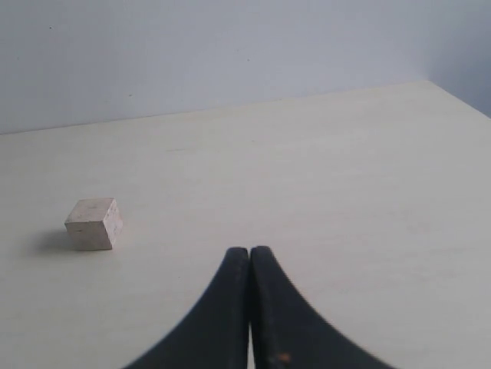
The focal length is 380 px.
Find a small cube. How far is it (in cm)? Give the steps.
Position in the image: (94, 223)
Edges: (92, 199), (95, 250)
Span in pixels = √((95 − 92)² + (250 − 199)²) = 51 px
Real span ≈ 5.2 cm
Distance = focal length × real span ÷ span in pixels = 380 × 5.2 ÷ 51 = 38.7 cm
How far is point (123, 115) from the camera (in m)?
0.665
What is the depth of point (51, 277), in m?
0.365
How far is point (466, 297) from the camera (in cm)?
31.2
